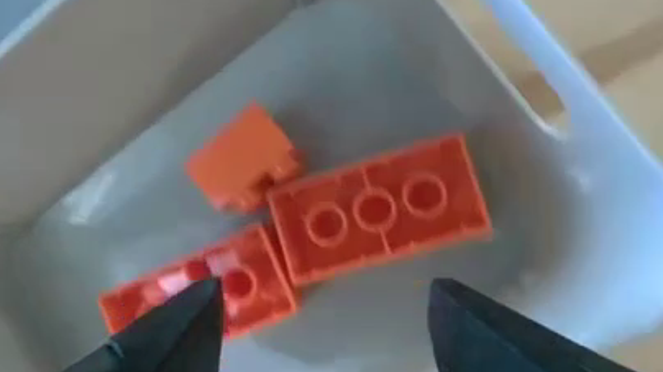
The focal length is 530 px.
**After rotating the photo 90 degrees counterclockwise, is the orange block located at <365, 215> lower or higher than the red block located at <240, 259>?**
higher

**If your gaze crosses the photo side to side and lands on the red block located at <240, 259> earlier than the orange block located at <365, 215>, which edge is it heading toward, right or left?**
right

